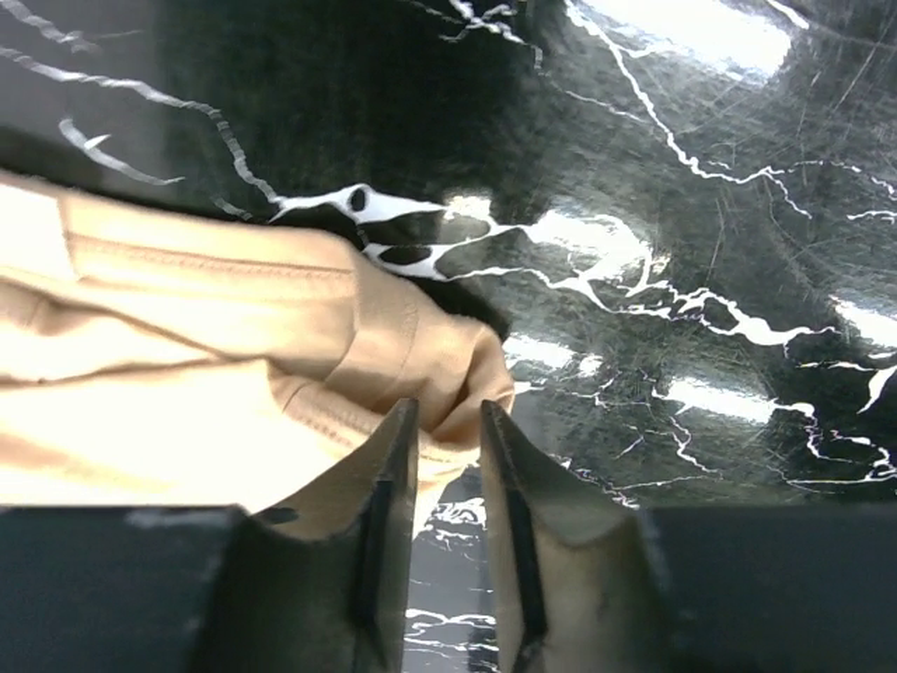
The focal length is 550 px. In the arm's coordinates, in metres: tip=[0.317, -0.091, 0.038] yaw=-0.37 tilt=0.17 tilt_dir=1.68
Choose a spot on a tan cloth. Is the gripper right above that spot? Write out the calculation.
Tan cloth: at (191, 361)
Spot straight below the gripper: (453, 361)
Gap right in the image ≈ -0.085 m
Gap up in the image ≈ -0.006 m
Image right, in the arm's axes = (cos(yaw), sin(yaw)) = (cos(-0.37), sin(-0.37)) = (0.932, -0.362)
Image up, in the arm's axes = (-sin(yaw), cos(yaw)) = (0.362, 0.932)
Move = gap right · image right + gap up · image up = -0.085 · (0.932, -0.362) + (-0.006) · (0.362, 0.932) = (-0.081, 0.025) m
Target = tip + move = (0.317, -0.091) + (-0.081, 0.025) = (0.236, -0.066) m
Length of the move = √((-0.081)² + 0.025²) = 0.085 m
Lined up (within 0.02 m)? 0.085 ≥ 0.02, so no
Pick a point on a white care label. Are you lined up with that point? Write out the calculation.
White care label: at (32, 232)
Spot straight below the gripper: (453, 361)
Gap right in the image ≈ -0.107 m
Gap up in the image ≈ 0.043 m
Image right, in the arm's axes = (cos(yaw), sin(yaw)) = (cos(-0.37), sin(-0.37)) = (0.932, -0.362)
Image up, in the arm's axes = (-sin(yaw), cos(yaw)) = (0.362, 0.932)
Move = gap right · image right + gap up · image up = -0.107 · (0.932, -0.362) + 0.043 · (0.362, 0.932) = (-0.084, 0.079) m
Target = tip + move = (0.317, -0.091) + (-0.084, 0.079) = (0.233, -0.012) m
Length of the move = √((-0.084)² + 0.079²) = 0.115 m
Lined up (within 0.02 m)? 0.115 ≥ 0.02, so no
